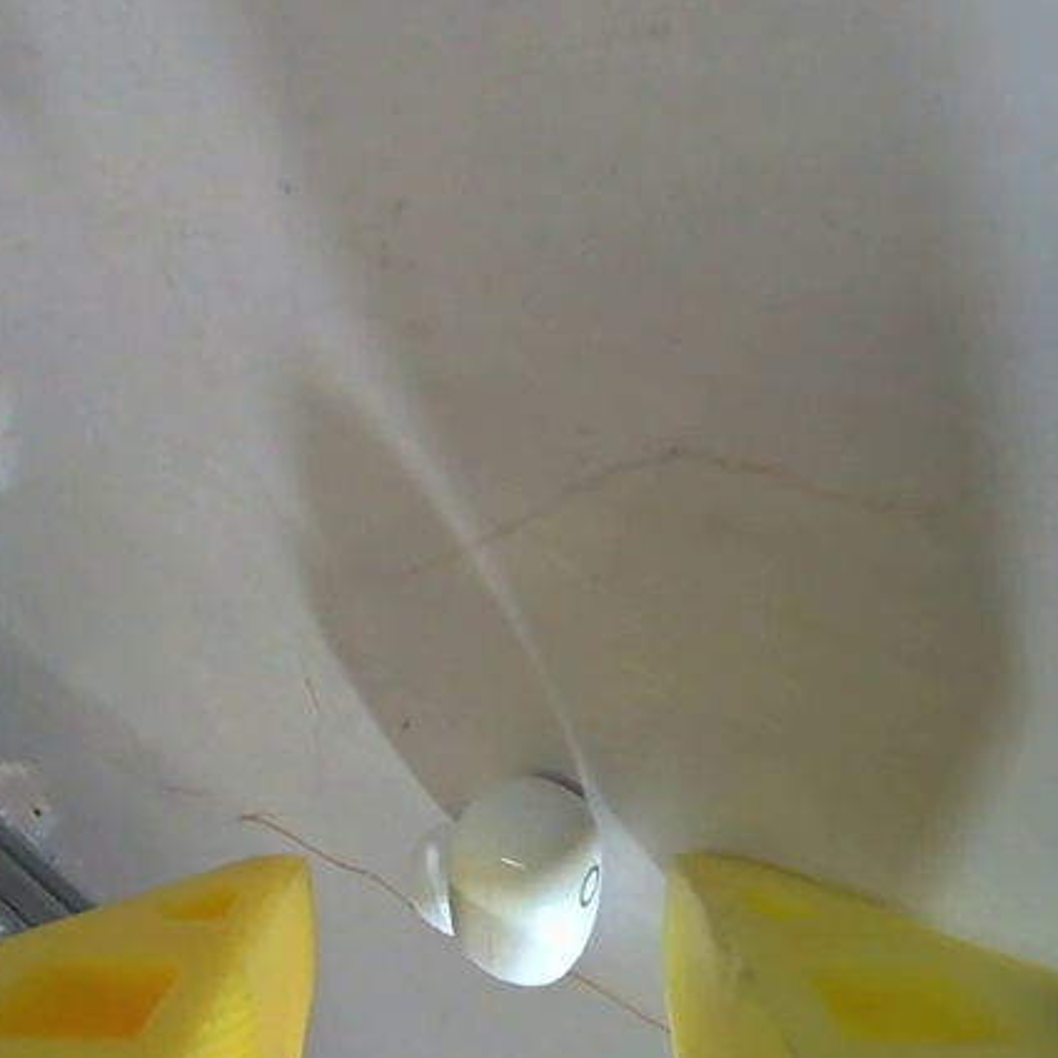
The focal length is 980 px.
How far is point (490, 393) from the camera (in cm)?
8.4
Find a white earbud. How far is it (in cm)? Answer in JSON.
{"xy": [522, 884], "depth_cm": 9.2}
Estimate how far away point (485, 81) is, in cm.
7.2
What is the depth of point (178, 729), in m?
0.15
